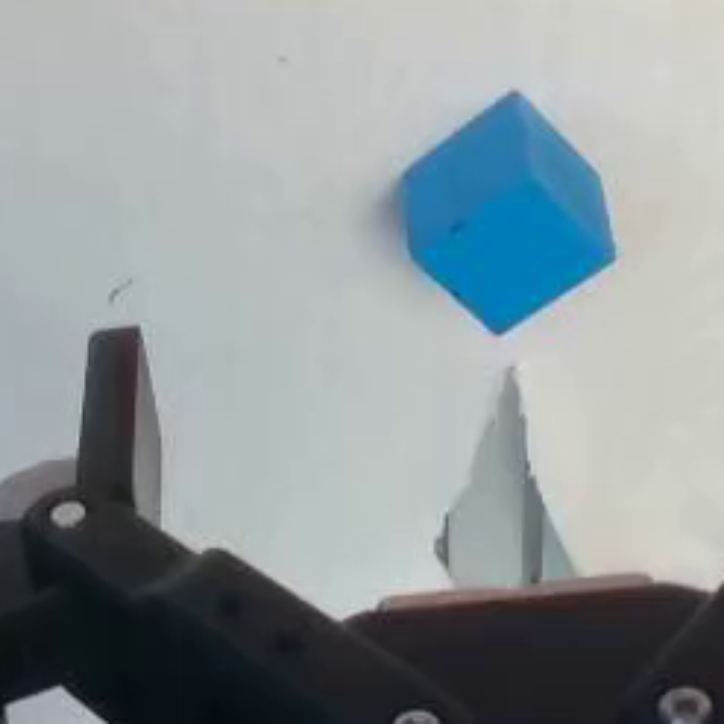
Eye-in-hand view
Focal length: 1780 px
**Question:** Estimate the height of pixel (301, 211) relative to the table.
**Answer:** 0 mm

